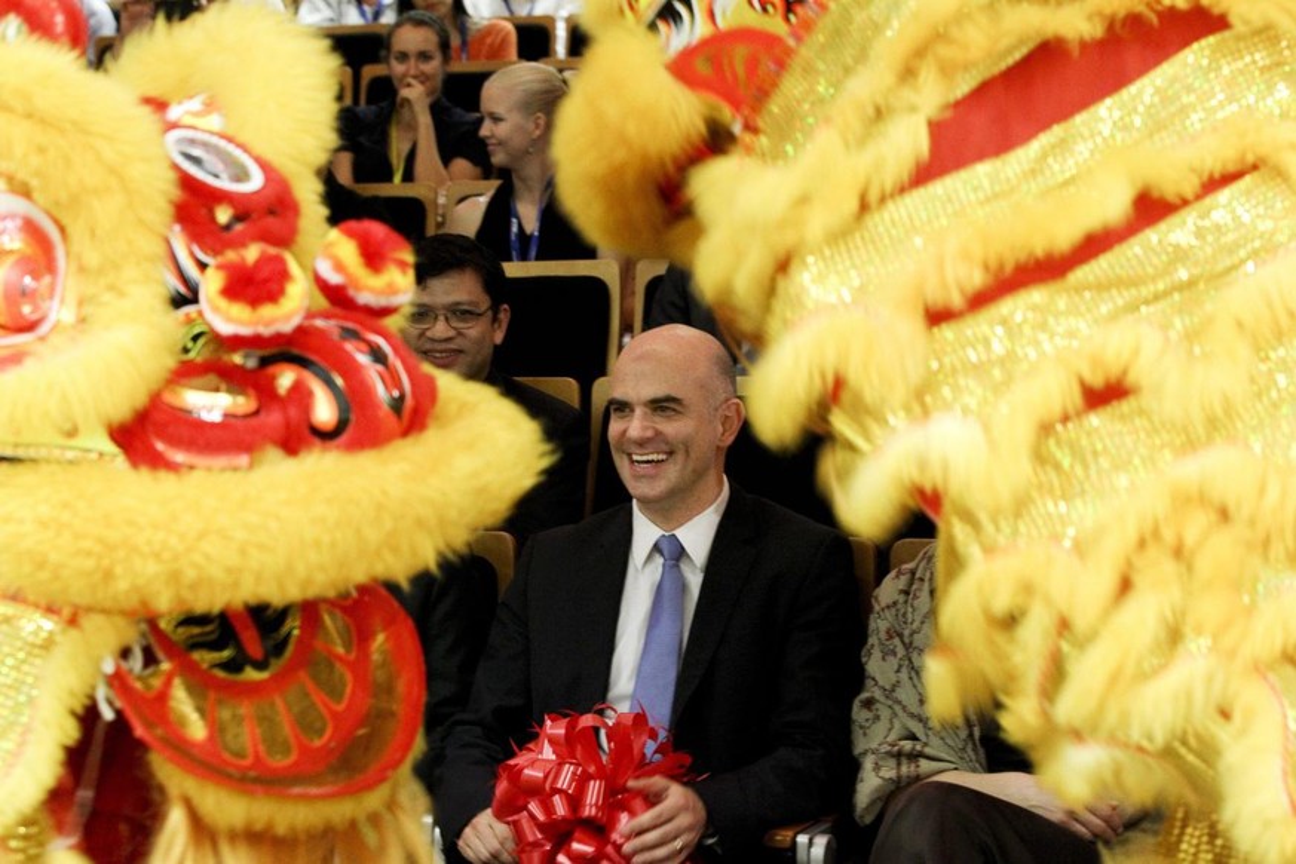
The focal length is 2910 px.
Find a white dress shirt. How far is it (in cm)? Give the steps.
Pixel: (646, 588)
Opposite edges: (607, 701), (726, 478)
Size in pixels = √((726 − 607)² + (701 − 478)²) = 253 px
Physical size ≈ 37.3 cm
Distance = focal length × physical size / size in pixels = 2910 × 37.3 / 253 = 429.0 cm
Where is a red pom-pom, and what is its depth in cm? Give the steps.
Pixel: (254, 296)
Opposite edges: (202, 308), (306, 284)
Size in pixels = √((306 − 202)² + (308 − 284)²) = 107 px
Physical size ≈ 11.1 cm
Distance = focal length × physical size / size in pixels = 2910 × 11.1 / 107 = 301.9 cm
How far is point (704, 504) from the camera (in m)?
4.336
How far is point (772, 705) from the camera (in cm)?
417.4
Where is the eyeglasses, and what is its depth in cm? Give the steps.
Pixel: (449, 315)
Opposite edges: (406, 319), (493, 308)
Size in pixels = √((493 − 406)² + (319 − 308)²) = 88 px
Physical size ≈ 14.7 cm
Distance = focal length × physical size / size in pixels = 2910 × 14.7 / 88 = 486.1 cm
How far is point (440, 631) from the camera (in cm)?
441.5
